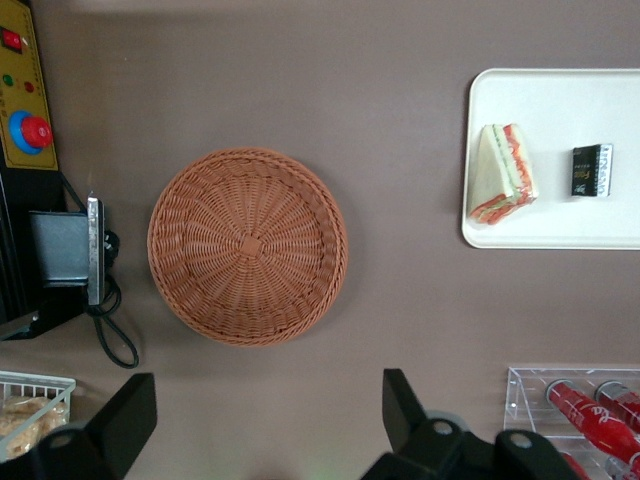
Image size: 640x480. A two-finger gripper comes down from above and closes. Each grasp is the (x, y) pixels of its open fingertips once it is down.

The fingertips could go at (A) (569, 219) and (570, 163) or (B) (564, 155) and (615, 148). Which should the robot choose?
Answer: B

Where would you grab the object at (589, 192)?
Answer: [[589, 201], [598, 140]]

